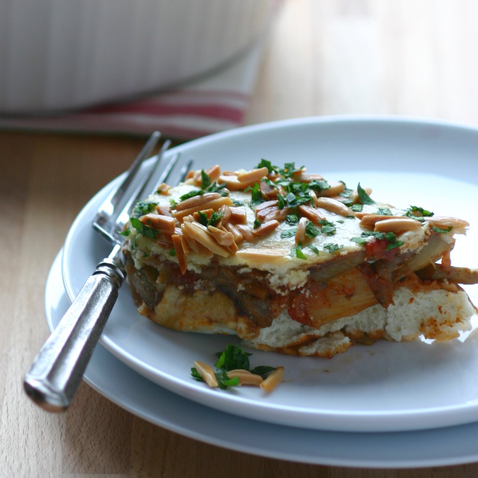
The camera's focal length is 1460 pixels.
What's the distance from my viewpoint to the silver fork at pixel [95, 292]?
53.8 centimeters from the camera.
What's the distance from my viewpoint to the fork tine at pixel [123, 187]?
61.8 centimeters from the camera.
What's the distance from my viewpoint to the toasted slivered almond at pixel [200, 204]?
55.9 centimeters from the camera.
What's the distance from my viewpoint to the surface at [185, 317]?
55.1 centimeters from the camera.
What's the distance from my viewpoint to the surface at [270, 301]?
54.2 centimeters from the camera.
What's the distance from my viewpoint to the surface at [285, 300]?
54.0 centimeters from the camera.
